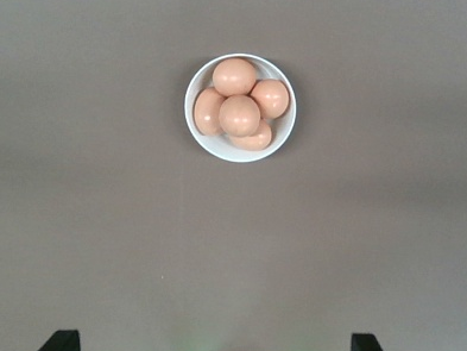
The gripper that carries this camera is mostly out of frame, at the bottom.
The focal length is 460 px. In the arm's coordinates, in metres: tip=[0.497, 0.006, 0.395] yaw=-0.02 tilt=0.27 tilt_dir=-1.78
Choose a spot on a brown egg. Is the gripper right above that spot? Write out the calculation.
Brown egg: at (235, 77)
Spot straight below the gripper: (252, 111)
Offset right in the picture ≈ -0.018 m
Offset up in the picture ≈ 0.033 m
Picture right, in the arm's axes = (cos(yaw), sin(yaw)) = (cos(-0.02), sin(-0.02)) = (1.000, -0.020)
Picture up, in the arm's axes = (-sin(yaw), cos(yaw)) = (0.020, 1.000)
Move = offset right × picture right + offset up × picture up = -0.018 × (1.000, -0.020) + 0.033 × (0.020, 1.000) = (-0.017, 0.033) m
New position = tip + move = (0.497, 0.006) + (-0.017, 0.033) = (0.480, 0.039) m
Distance to move = √((-0.017)² + 0.033²) = 0.037 m
Lined up (within 0.02 m)? 0.037 ≥ 0.02, so no
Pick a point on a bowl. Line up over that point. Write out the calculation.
Bowl: at (219, 146)
Spot straight below the gripper: (252, 111)
Offset right in the picture ≈ -0.039 m
Offset up in the picture ≈ -0.047 m
Picture right, in the arm's axes = (cos(yaw), sin(yaw)) = (cos(-0.02), sin(-0.02)) = (1.000, -0.020)
Picture up, in the arm's axes = (-sin(yaw), cos(yaw)) = (0.020, 1.000)
Move = offset right × picture right + offset up × picture up = -0.039 × (1.000, -0.020) + (-0.047) × (0.020, 1.000) = (-0.040, -0.046) m
New position = tip + move = (0.497, 0.006) + (-0.040, -0.046) = (0.457, -0.040) m
Distance to move = √((-0.040)² + (-0.046)²) = 0.061 m
Already lined up (within 0.02 m)? 0.061 ≥ 0.02, so no
